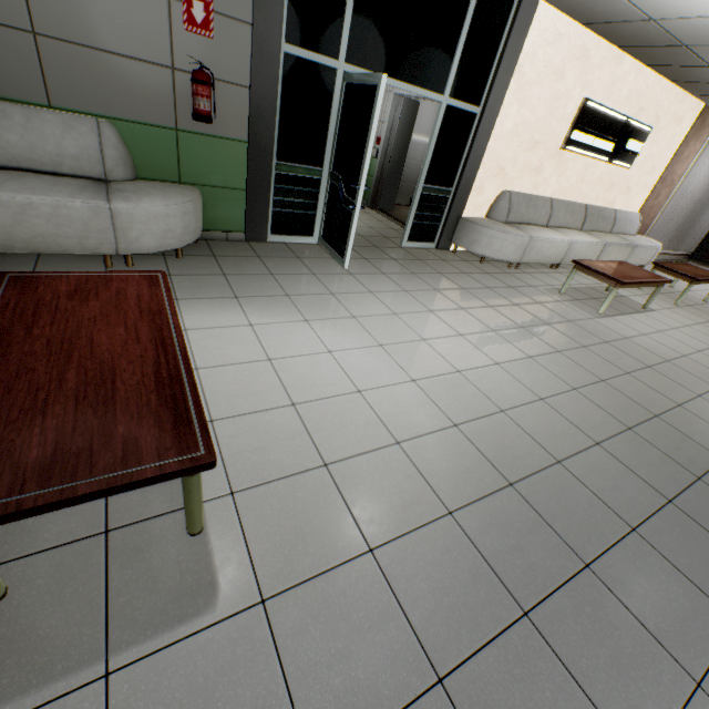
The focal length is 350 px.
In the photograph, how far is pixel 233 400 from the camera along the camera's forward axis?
221 cm

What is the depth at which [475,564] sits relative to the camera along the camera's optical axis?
1671mm

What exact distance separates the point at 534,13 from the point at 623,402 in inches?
199

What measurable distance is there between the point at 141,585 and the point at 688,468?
11.5 ft

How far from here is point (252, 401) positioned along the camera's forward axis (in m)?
2.24

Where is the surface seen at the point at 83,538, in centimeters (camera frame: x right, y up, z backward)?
(-109, -74, -142)

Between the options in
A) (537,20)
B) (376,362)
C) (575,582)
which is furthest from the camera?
(537,20)

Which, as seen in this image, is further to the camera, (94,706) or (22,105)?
(22,105)

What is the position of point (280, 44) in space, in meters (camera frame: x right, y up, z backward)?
(-0.75, 3.14, -3.60)

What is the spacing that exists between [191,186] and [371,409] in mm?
3248

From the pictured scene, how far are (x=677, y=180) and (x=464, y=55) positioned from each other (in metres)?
7.62

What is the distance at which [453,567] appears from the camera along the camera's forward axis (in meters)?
1.64

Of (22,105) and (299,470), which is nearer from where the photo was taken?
(299,470)

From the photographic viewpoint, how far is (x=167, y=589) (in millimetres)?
1340

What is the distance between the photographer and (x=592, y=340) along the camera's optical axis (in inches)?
167

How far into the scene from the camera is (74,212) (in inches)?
113

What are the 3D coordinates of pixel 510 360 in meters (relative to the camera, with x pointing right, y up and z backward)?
(1.49, -0.06, -3.40)

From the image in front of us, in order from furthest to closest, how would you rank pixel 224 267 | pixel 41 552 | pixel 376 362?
pixel 224 267 → pixel 376 362 → pixel 41 552

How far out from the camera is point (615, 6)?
4.20 meters

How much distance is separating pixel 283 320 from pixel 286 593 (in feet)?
7.08

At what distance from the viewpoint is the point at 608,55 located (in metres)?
5.57

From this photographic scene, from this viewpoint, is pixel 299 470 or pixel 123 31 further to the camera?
pixel 123 31

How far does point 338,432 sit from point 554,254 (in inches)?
238
